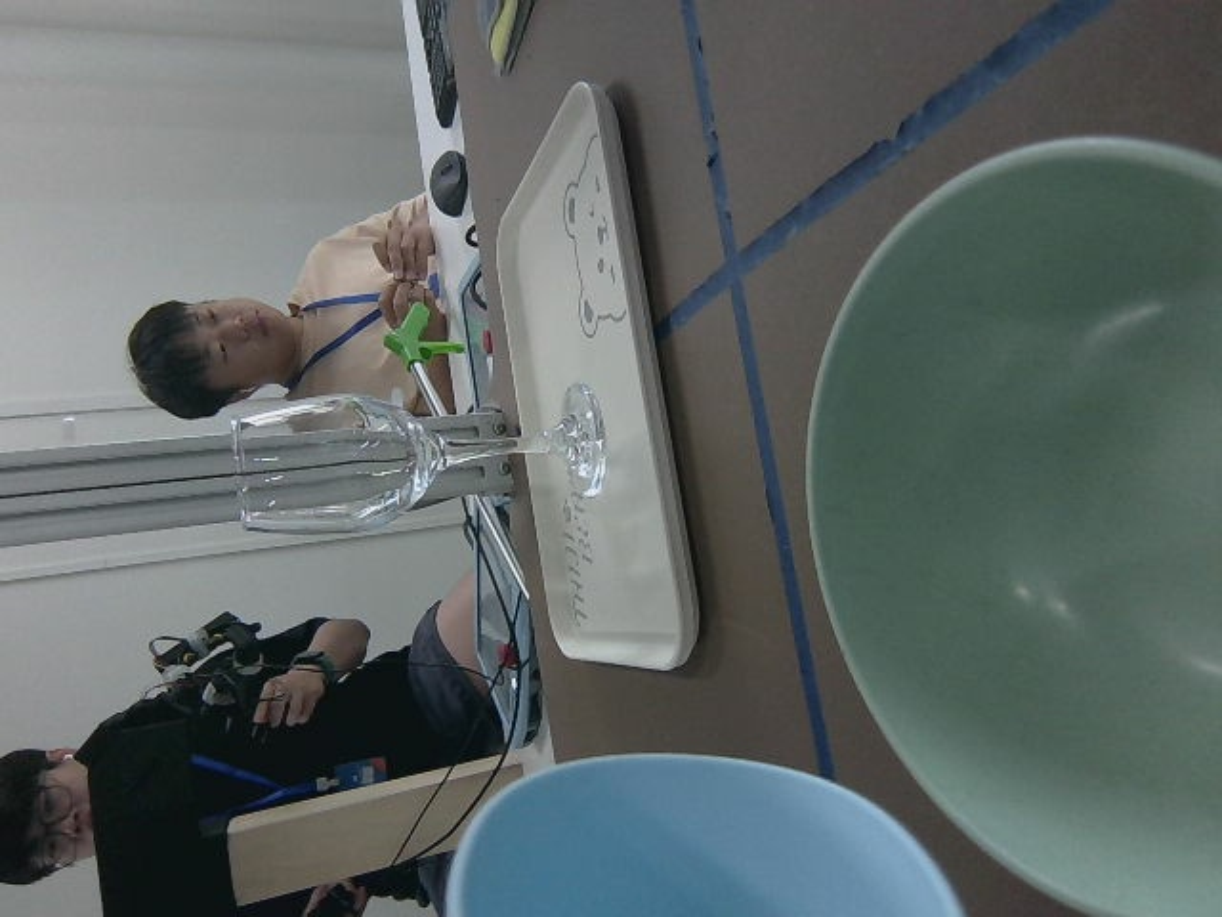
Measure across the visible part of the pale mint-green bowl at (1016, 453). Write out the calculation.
Actual span: about 13.5 cm
Edge pixels: (1014, 151), (1014, 870)
Apparent span = 870 - 151 = 719 px
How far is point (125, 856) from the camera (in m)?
1.10
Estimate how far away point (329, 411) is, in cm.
48.5
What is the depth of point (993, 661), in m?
0.20
